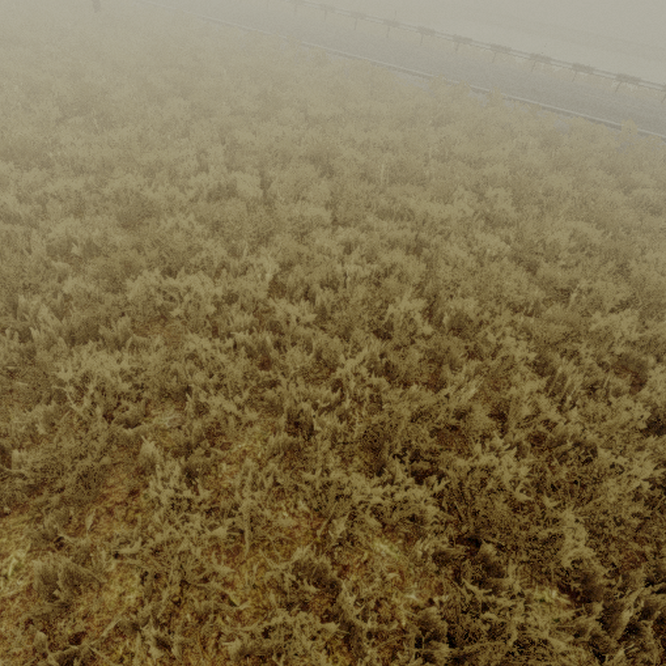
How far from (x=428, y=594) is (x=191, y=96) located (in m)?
10.2

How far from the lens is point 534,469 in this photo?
12.9 ft

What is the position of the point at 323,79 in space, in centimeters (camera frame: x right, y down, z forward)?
(-29, -803, 1269)

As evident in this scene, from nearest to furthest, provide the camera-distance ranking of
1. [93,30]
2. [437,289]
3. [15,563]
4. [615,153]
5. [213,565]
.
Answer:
[213,565]
[15,563]
[437,289]
[615,153]
[93,30]

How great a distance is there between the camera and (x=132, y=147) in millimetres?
6718

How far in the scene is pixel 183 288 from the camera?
469 centimetres

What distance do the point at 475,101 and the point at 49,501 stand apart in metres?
16.2

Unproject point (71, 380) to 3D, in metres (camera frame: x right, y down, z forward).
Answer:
(-2.37, 0.41, 3.82)

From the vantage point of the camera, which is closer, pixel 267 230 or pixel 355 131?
pixel 267 230

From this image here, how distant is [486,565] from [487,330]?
7.64 ft

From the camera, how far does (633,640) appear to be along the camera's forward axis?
10.4 feet

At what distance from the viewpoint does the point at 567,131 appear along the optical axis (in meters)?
13.2

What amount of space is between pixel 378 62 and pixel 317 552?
60.8 feet

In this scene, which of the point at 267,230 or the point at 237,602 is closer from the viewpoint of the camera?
the point at 237,602

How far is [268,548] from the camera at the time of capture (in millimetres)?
3307

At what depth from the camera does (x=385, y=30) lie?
80.1 ft

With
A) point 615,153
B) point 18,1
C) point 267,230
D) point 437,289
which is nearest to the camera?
point 437,289

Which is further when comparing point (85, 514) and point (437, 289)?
point (437, 289)

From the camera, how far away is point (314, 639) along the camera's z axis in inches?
116

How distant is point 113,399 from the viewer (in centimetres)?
377

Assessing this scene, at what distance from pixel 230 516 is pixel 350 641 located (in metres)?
1.21

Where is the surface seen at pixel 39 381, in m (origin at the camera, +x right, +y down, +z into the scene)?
(-2.57, 0.41, 3.71)

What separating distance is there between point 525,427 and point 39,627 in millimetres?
4321
